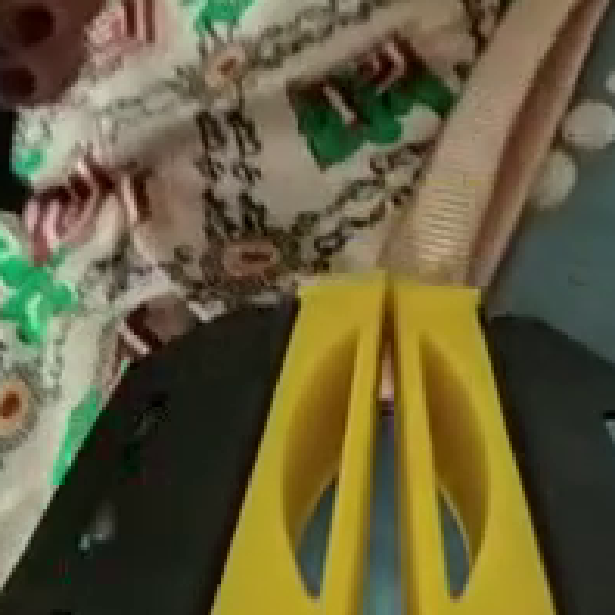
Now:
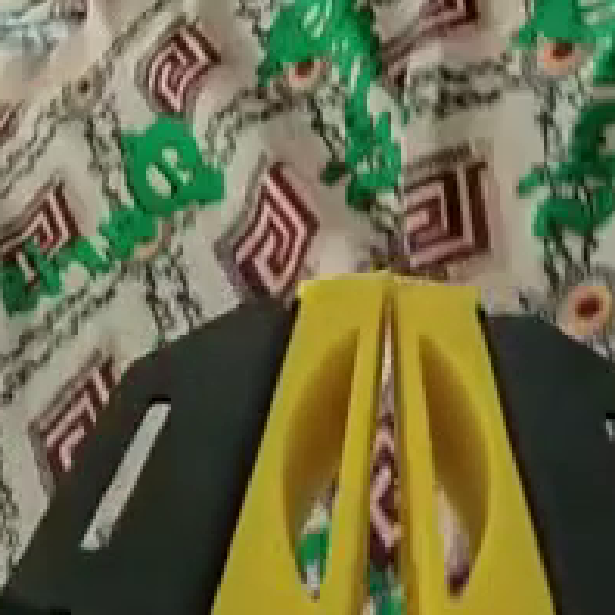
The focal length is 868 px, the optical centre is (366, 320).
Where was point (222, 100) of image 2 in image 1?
out of view
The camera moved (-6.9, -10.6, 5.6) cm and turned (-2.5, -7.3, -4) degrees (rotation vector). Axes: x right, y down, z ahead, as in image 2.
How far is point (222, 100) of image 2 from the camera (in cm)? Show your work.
Same point in image 1: out of view, so can't triangulate
Depth ≈ 33.8 cm
